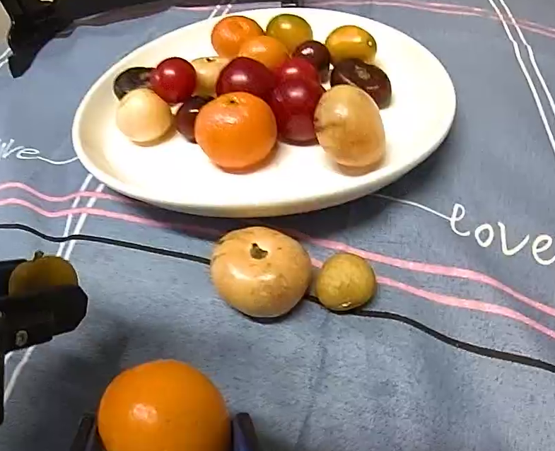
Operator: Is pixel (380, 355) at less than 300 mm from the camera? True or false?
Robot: true
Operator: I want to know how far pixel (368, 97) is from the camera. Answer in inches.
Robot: 9.0 in
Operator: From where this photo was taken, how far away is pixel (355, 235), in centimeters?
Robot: 22.5 cm
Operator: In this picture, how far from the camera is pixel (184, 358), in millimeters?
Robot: 189 mm
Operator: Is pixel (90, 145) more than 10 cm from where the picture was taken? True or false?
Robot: true
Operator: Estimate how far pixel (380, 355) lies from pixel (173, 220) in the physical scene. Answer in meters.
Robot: 0.135 m
